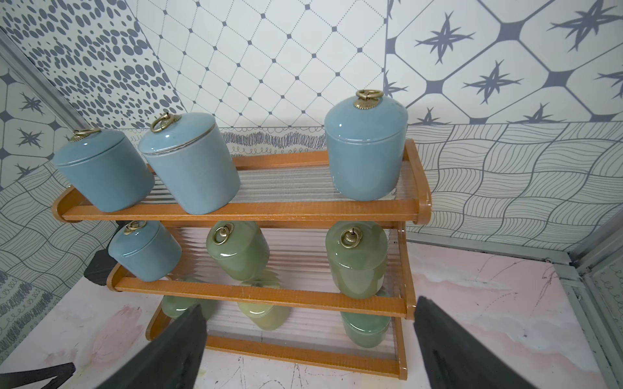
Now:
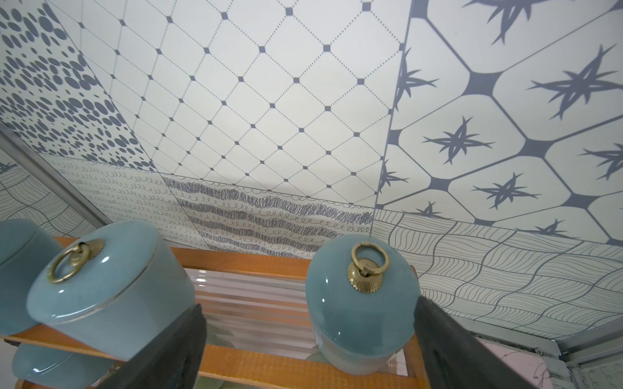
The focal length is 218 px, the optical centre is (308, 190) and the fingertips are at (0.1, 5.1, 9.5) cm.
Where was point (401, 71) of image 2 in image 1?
out of view
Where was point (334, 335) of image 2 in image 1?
[345, 136]
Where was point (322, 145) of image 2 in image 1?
[331, 67]
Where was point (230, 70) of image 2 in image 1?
[254, 9]
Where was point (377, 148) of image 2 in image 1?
[378, 60]
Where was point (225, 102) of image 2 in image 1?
[251, 42]
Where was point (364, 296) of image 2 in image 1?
[365, 111]
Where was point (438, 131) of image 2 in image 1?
[426, 32]
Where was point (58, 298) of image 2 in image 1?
[158, 138]
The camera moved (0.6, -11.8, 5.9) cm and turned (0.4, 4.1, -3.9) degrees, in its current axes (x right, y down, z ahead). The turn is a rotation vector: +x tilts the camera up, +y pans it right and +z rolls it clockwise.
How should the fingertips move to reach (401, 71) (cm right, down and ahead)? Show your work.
In image 1: out of view, so can't triangulate
Depth by eye ≈ 20.3 cm
Right of the camera ≈ 8.7 cm
Down from the camera ≈ -10.3 cm
Offset = (right, down, depth) - fingertips = (8.7, -10.3, 20.3) - (0.1, 5.1, 9.5) = (8.6, -15.4, 10.8) cm
Between the fingers? no
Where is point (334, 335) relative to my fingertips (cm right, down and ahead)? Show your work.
In image 1: (345, 136)
Lens distortion: small
Without the rotation = (345, 136) rotated by (-0.4, -4.1, 3.9) degrees = (333, 140)
Shift in y = 140 - 335 = -195 px
Pixels from centre = 140 - 190 = -50 px
Depth = (focal length × move down - pixels from centre × move ahead) / shift = (218 × (-11.8) - (-50) × 5.9) / (-195) = (-2572.4 - (-295)) / (-195) = -2277.4 / (-195) = 11.7 cm
Right of the camera ≈ 1.4 cm
Down from the camera ≈ 7.3 cm
Offset = (right, down, depth) - fingertips = (1.4, 7.3, 11.7) - (0.1, 5.1, 9.5) = (1.3, 2.2, 2.2) cm
Between the fingers? no
